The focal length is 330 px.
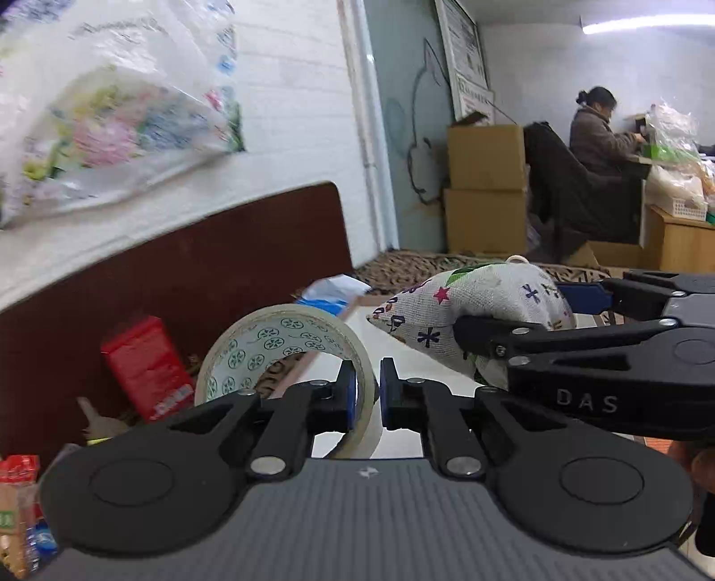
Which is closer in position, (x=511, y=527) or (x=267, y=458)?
(x=511, y=527)

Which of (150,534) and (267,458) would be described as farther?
(267,458)

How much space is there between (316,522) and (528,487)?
4.0cm

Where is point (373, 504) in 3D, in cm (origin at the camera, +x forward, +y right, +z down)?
(5.2, 0.1, 3.7)

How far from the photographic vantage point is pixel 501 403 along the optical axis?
83 mm

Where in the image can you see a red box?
(148, 367)

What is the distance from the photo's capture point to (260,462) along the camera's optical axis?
62 millimetres

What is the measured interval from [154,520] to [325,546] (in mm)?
31

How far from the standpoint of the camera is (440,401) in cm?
9.3

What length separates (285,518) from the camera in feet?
0.156

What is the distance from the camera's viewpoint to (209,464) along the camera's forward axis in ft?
0.189

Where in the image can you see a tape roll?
(286,353)

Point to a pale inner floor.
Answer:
(393, 343)

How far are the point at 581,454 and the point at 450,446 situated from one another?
30 mm

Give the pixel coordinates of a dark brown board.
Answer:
(201, 264)

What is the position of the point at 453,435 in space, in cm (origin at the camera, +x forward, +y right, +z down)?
(7.3, 2.0, 3.3)

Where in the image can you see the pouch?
[482, 308]

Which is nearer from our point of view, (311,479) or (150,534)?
(150,534)

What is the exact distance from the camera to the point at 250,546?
4.0 centimetres

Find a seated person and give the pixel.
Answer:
[599, 129]

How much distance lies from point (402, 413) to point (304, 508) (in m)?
0.053

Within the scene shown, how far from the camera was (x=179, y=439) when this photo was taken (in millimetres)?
64

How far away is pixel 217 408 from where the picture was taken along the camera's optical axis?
0.265ft
